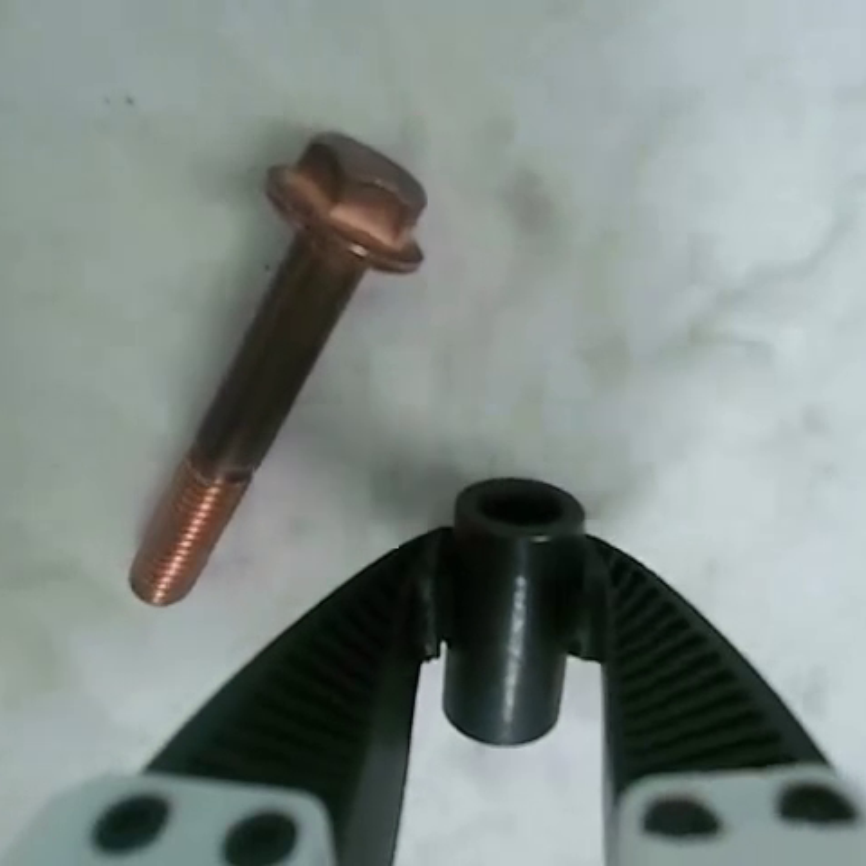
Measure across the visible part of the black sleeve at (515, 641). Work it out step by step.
Actual size ≈ 4.1 cm
Endpoints: (494, 743), (549, 486)
Apparent size = √((549 - 494)² + (743 - 486)²) = 263 px
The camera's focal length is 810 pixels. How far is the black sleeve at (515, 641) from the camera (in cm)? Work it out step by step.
Depth = focal length × actual size / apparent size = 810 × 4.1 / 263 = 12.6 cm
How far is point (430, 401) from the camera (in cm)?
11.7
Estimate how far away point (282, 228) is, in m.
0.108
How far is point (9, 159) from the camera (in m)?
0.105
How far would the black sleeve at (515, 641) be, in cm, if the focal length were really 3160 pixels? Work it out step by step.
Depth = focal length × actual size / apparent size = 3160 × 4.1 / 263 = 49.3 cm
